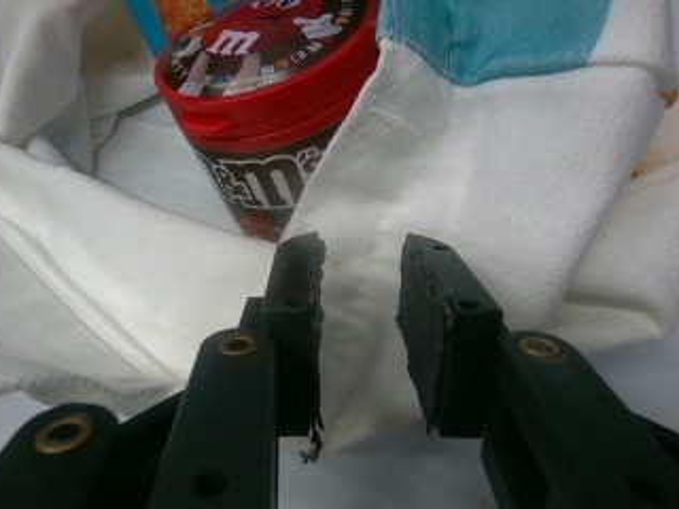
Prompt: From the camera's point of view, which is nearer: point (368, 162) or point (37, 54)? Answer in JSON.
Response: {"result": "point (368, 162)"}

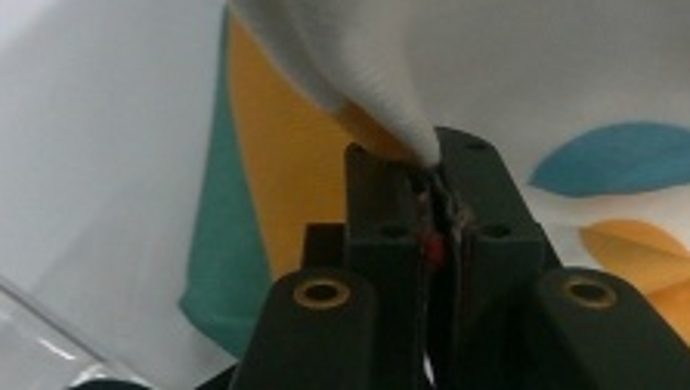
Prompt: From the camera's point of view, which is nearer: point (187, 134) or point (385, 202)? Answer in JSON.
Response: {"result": "point (385, 202)"}

